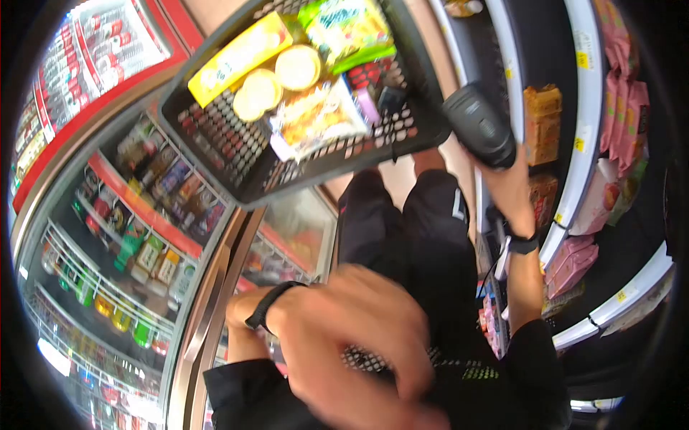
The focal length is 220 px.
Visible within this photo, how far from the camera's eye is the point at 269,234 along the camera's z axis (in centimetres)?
98.2

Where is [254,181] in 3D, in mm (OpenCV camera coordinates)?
(-244, -69, 550)

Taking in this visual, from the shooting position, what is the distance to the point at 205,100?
13.26 inches

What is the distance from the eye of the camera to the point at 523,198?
198 mm

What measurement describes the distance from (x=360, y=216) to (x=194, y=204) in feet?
2.06

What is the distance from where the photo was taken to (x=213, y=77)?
30.1cm

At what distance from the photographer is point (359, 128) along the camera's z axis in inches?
15.69

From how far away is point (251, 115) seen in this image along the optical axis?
1.424ft

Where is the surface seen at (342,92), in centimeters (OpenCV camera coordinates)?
(-0.6, -20.4, 35.7)

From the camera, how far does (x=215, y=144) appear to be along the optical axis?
45.6cm

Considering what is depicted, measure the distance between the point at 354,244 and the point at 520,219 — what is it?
1.124ft

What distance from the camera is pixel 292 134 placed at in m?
0.43

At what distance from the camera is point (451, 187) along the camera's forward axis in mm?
536

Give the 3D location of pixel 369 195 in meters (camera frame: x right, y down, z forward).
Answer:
(0.060, -0.030, 0.564)

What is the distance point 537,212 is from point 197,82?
1034 millimetres
